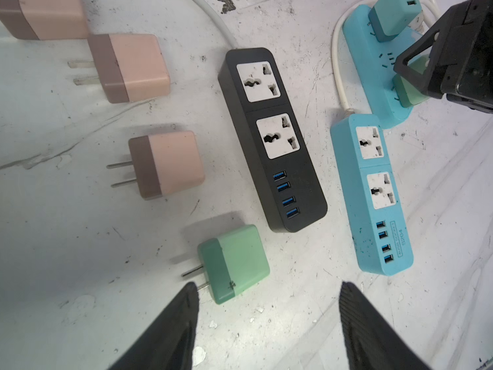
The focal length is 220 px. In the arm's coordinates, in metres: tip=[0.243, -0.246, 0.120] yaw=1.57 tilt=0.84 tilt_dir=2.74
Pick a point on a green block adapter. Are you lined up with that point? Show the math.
Green block adapter: at (233, 257)
Going straight down, the gripper lands at: (228, 273)
Error right in the picture: about 0.004 m
Error up in the picture: about 0.010 m
Picture right, in the arm's axes = (cos(yaw), sin(yaw)) = (cos(1.57), sin(1.57)) = (0.001, 1.000)
Picture up, in the arm's axes = (-sin(yaw), cos(yaw)) = (-1.000, 0.001)
Move = error right * picture right + error up * picture up = 0.004 * (0.001, 1.000) + 0.010 * (-1.000, 0.001) = (-0.010, 0.004) m
Goal = tip + move = (0.243, -0.246) + (-0.010, 0.004) = (0.233, -0.242) m
Length of the move = sqrt((-0.010)^2 + 0.004^2) = 0.011 m
Lined up (within 0.02 m)? 0.011 < 0.02, so yes
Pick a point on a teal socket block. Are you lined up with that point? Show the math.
Teal socket block: at (395, 9)
Going straight down, the gripper lands at: (228, 273)
Error right in the picture: about 0.163 m
Error up in the picture: about 0.251 m
Picture right, in the arm's axes = (cos(yaw), sin(yaw)) = (cos(1.57), sin(1.57)) = (0.001, 1.000)
Picture up, in the arm's axes = (-sin(yaw), cos(yaw)) = (-1.000, 0.001)
Move = error right * picture right + error up * picture up = 0.163 * (0.001, 1.000) + 0.251 * (-1.000, 0.001) = (-0.251, 0.163) m
Goal = tip + move = (0.243, -0.246) + (-0.251, 0.163) = (-0.008, -0.083) m
Length of the move = sqrt((-0.251)^2 + 0.163^2) = 0.299 m
Lined up (within 0.02 m)? 0.299 >= 0.02, so no
